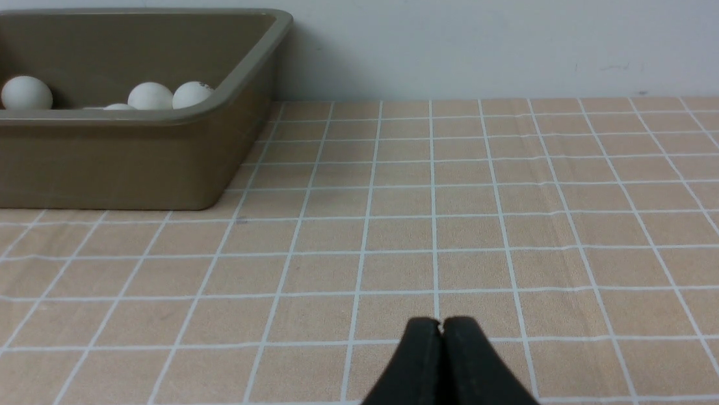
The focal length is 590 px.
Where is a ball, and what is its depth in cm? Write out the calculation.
Location: (151, 95)
Opposite edges: (129, 96), (172, 96)
Size in pixels = 172 - 129 = 43 px
Physical size: about 3.6 cm
Distance = focal length * physical size / size in pixels = 590 * 3.6 / 43 = 49.4 cm
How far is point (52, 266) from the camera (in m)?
0.383
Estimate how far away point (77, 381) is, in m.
0.306
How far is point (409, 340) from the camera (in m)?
0.104
